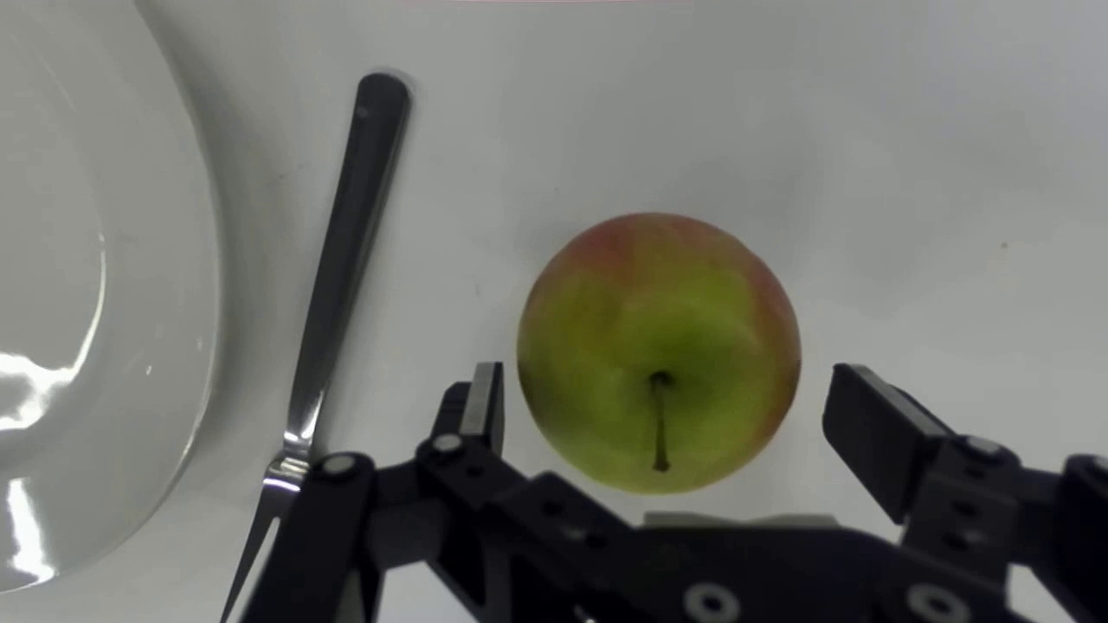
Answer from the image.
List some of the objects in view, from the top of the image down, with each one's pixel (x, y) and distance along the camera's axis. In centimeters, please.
white plate: [110, 278], 17.9 cm
green red apple: [657, 353], 12.4 cm

